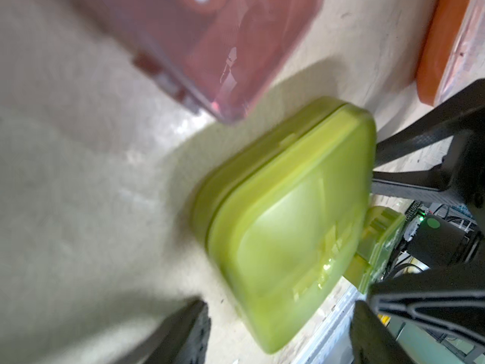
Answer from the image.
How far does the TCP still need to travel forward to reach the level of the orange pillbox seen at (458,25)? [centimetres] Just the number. 7.7
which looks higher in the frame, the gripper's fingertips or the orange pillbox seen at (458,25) the orange pillbox seen at (458,25)
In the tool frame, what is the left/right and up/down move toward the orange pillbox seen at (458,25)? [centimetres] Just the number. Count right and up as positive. 8.6, 9.0
